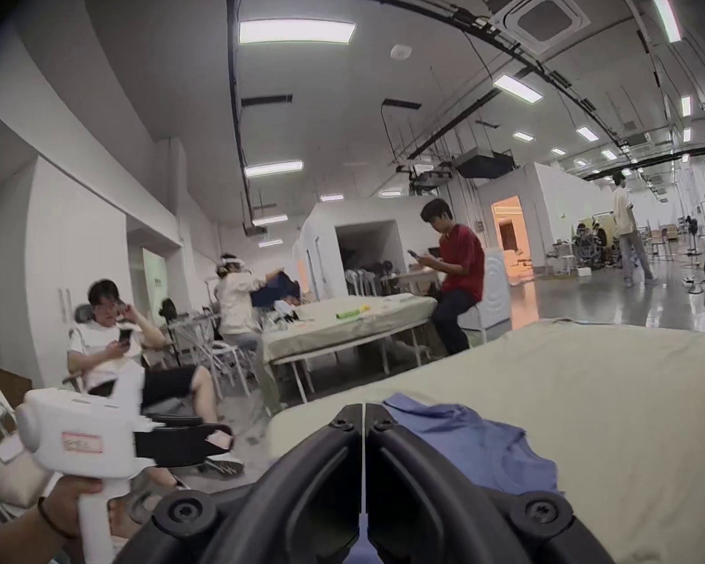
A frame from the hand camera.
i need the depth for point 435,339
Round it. 75 in
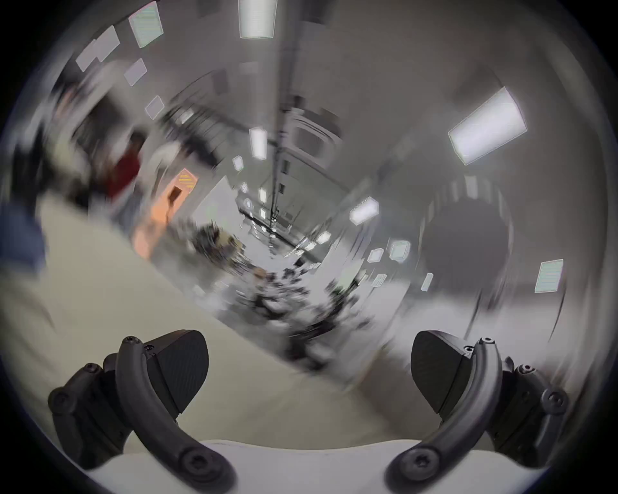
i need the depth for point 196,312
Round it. 31 in
